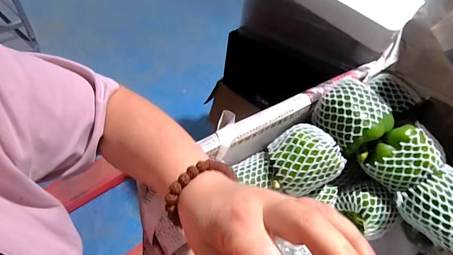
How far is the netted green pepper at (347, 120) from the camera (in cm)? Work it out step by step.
Edges: (337, 82), (388, 130)
Physical size ≈ 11.6 cm
Size in the image = √((388 - 337)² + (130 - 82)²) = 70 px
Focal length ≈ 280 px
Distance = focal length · physical size / size in the image = 280 · 11.6 / 70 = 46.4 cm
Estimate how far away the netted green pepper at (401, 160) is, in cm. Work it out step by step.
Edges: (377, 181), (436, 140)
Physical size ≈ 11.4 cm
Size in the image = √((436 - 377)² + (181 - 140)²) = 72 px
Distance = focal length · physical size / size in the image = 280 · 11.4 / 72 = 44.3 cm
